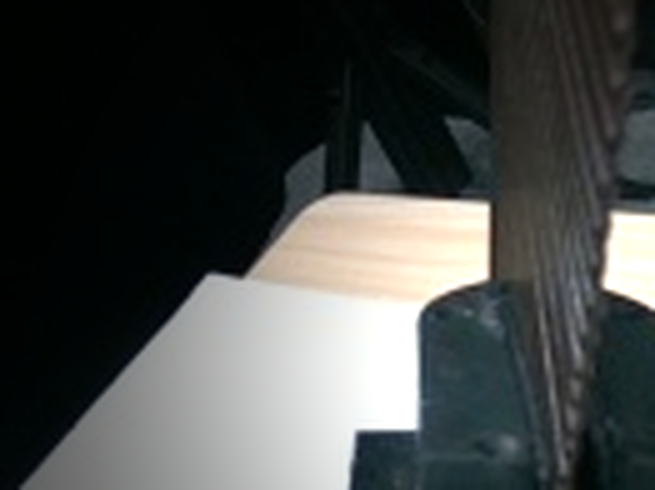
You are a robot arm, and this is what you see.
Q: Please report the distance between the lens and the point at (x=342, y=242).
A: Looks like 650 mm.
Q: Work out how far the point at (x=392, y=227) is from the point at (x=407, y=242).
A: Best guess: 21 mm.
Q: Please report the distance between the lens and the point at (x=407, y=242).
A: Looks like 618 mm.
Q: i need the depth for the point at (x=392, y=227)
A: The camera is 636 mm from the point at (x=392, y=227).
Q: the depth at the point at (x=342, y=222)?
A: 667 mm from the camera.
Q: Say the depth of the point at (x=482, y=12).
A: Looks like 1588 mm.
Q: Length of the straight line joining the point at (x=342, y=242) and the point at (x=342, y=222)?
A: Best guess: 21 mm.
